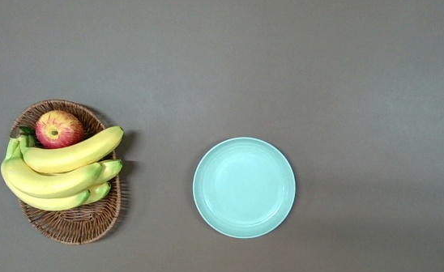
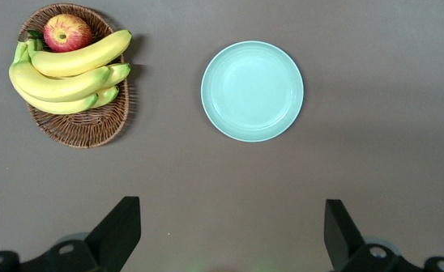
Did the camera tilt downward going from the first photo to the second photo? Yes.
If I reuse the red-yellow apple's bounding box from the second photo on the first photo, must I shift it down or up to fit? Down.
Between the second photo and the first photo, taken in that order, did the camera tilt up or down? Up.
